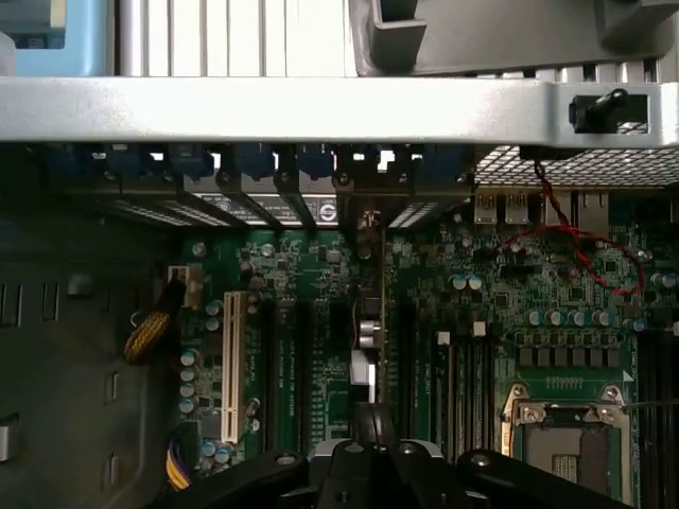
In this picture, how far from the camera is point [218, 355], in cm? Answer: 25.0
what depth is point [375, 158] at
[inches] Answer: 5.6
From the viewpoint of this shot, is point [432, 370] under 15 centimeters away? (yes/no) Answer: no
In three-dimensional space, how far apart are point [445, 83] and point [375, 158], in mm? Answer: 44
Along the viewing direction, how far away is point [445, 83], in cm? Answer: 10.3
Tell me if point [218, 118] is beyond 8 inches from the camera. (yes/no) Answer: no
